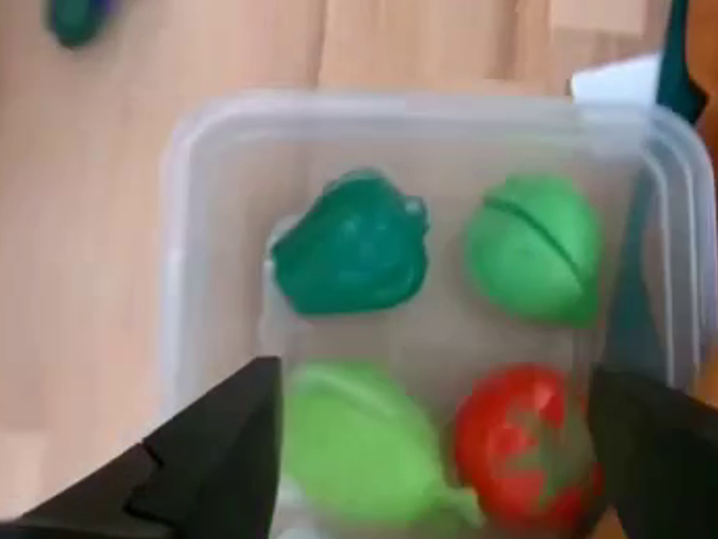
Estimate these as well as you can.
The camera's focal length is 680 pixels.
| estimated 3D distance, point [398, 490] to point [490, 155] | 5.5 in |
| point [579, 9] range from camera | 11.3 in |
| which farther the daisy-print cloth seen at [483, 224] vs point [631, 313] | daisy-print cloth not visible |
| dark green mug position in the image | can't see any dark green mug |
| the tupperware seen at [207, 167] depth estimate | 8.3 in |
